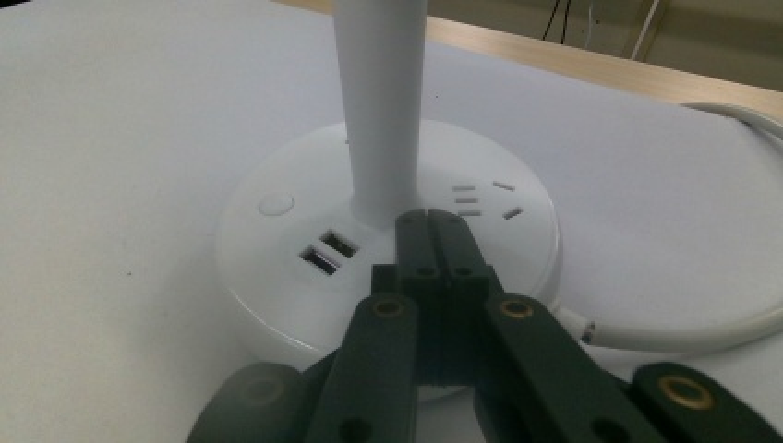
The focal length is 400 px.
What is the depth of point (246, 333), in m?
0.114
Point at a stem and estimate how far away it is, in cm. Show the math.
Position in the image: (377, 102)
Endpoints: (344, 113), (420, 113)
Apparent span = 420 - 344 = 76 px
Physical span ≈ 2.0 cm
Distance from the camera = focal length · physical span / apparent span = 400 · 2.0 / 76 = 10.5 cm
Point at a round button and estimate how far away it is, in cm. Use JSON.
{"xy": [276, 205], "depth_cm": 13.7}
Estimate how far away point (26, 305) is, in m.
0.146
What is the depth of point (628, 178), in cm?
19.0
